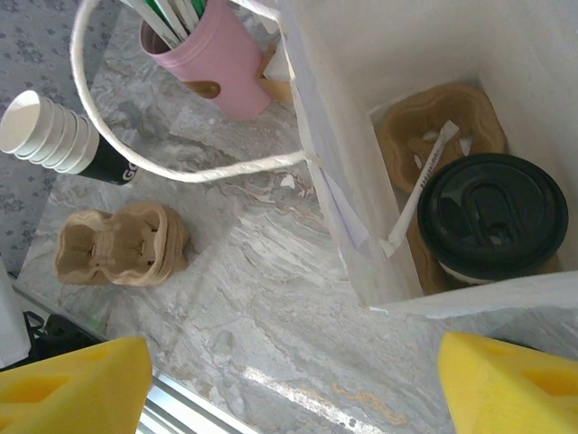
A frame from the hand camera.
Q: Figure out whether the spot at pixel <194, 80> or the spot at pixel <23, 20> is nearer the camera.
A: The spot at pixel <194, 80>.
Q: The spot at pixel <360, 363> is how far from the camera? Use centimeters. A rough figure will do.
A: 37 cm.
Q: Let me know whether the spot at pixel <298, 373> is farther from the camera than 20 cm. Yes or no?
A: Yes.
